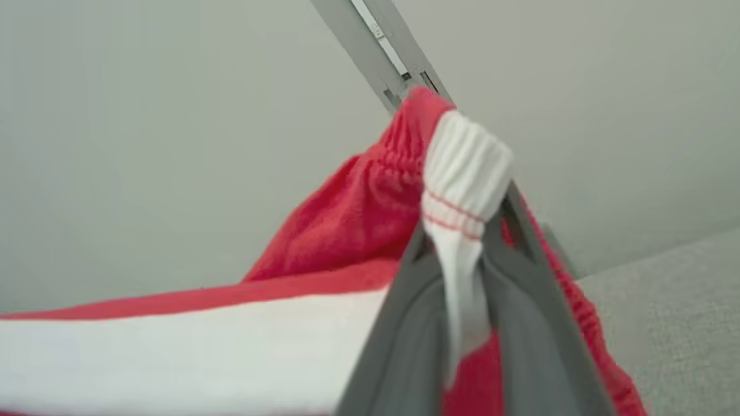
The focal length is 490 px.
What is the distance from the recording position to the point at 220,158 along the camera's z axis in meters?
0.74

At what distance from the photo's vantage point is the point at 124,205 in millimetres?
845

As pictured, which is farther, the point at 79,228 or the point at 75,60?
the point at 79,228

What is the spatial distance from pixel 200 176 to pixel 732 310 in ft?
2.26

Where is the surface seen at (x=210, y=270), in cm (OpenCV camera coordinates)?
(-25.5, 9.9, 87.6)

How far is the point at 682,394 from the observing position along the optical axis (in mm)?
250

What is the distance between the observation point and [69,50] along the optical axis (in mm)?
710

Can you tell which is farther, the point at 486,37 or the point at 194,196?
the point at 194,196

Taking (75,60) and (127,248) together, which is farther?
(127,248)

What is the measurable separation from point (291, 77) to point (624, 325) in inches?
19.09

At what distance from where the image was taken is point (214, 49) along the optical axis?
0.65 m

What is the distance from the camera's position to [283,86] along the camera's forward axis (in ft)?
2.12

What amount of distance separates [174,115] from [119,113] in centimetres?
8.7

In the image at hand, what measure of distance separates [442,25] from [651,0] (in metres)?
0.23

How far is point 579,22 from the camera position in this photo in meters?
0.49

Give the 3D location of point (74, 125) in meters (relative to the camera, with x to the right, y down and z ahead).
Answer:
(-0.427, -0.123, 0.782)

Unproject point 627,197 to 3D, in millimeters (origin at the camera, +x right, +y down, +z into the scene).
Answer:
(328, -11, 588)

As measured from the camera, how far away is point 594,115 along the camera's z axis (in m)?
0.54

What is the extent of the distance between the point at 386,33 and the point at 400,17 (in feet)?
0.09

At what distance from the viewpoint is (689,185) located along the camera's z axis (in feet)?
1.81

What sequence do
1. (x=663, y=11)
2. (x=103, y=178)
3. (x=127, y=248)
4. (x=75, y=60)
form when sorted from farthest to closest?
1. (x=127, y=248)
2. (x=103, y=178)
3. (x=75, y=60)
4. (x=663, y=11)

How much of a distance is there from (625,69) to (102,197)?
79.1 centimetres

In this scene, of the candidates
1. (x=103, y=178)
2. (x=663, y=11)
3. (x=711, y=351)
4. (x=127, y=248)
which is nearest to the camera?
(x=711, y=351)
